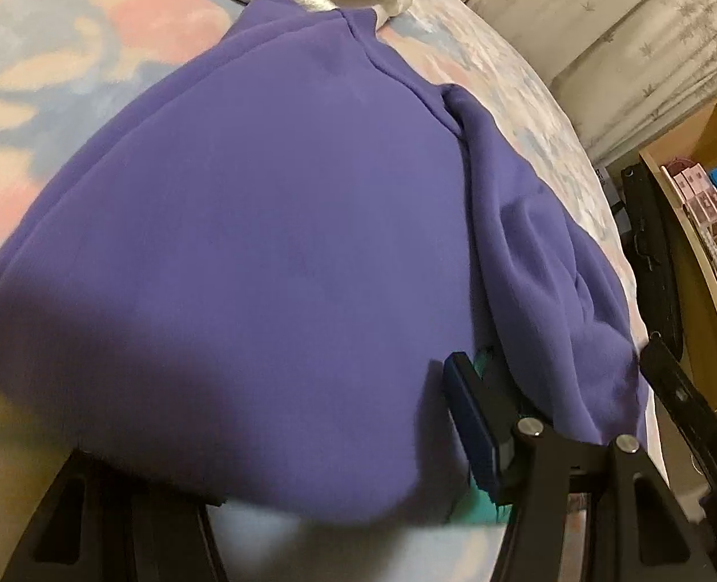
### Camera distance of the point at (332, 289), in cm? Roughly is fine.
11 cm

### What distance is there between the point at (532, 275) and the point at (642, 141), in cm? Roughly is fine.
173 cm

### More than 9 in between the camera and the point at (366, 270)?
No

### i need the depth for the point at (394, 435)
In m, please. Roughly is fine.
0.11 m

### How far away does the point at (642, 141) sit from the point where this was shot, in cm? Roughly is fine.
115 cm

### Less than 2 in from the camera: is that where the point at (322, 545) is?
No

